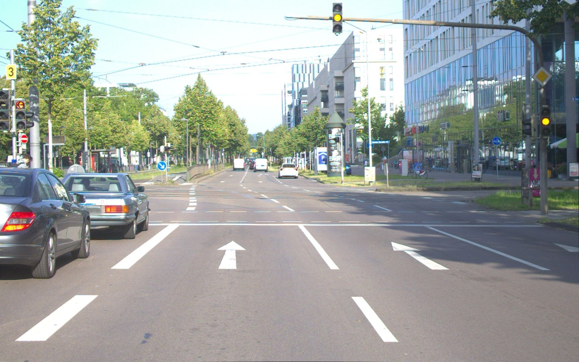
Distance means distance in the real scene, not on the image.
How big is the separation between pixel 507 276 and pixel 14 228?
21.5 feet

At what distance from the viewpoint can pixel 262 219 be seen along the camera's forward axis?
26891 mm

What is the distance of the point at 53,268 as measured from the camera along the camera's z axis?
13015mm

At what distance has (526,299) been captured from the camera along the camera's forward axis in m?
11.7

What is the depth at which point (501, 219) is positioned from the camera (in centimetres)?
2750

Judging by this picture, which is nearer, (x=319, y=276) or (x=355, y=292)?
(x=355, y=292)

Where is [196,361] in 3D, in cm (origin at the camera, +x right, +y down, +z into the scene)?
(-70, 141, 796)

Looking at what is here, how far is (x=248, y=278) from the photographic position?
44.4ft

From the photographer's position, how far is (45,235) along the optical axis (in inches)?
499

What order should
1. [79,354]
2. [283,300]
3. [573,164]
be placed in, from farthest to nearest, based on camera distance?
1. [573,164]
2. [283,300]
3. [79,354]

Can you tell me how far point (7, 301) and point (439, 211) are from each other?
20.7 m

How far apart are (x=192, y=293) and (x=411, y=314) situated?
9.36 feet

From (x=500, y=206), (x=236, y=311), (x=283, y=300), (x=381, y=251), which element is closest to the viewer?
(x=236, y=311)

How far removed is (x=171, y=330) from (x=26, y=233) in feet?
13.9

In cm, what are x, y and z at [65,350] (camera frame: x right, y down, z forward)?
(-180, 140, 839)

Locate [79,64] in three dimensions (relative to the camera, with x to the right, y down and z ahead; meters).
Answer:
(-6.21, -3.36, 30.82)

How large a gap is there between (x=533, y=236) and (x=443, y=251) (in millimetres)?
4635

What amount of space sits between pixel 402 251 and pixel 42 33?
19.4m

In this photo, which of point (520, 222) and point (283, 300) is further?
point (520, 222)

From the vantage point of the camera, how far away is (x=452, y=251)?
58.3ft

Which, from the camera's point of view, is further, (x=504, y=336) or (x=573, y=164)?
(x=573, y=164)

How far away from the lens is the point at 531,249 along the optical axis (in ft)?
60.6

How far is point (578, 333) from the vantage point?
9.47 meters
